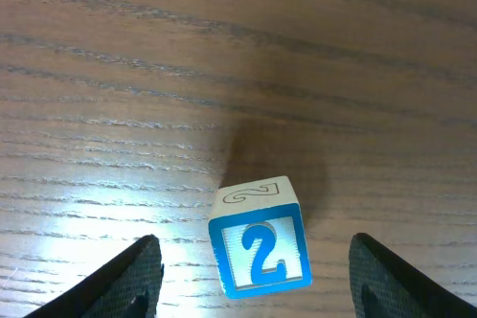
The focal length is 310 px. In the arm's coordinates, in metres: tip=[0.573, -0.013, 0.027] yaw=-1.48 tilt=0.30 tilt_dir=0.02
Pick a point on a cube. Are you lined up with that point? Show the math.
Cube: pixel (257, 231)
Spot straight below the gripper: (250, 252)
Offset right in the picture ≈ 0.002 m
Offset up in the picture ≈ 0.008 m
Picture right, in the arm's axes = (cos(yaw), sin(yaw)) = (cos(-1.48), sin(-1.48)) = (0.091, -0.996)
Picture up, in the arm's axes = (-sin(yaw), cos(yaw)) = (0.996, 0.091)
Move = offset right × picture right + offset up × picture up = 0.002 × (0.091, -0.996) + 0.008 × (0.996, 0.091) = (0.008, -0.001) m
Goal = tip + move = (0.573, -0.013) + (0.008, -0.001) = (0.581, -0.014) m
Length of the move = √(0.008² + (-0.001)²) = 0.008 m
Lined up (within 0.02 m)? 0.008 < 0.02, so yes
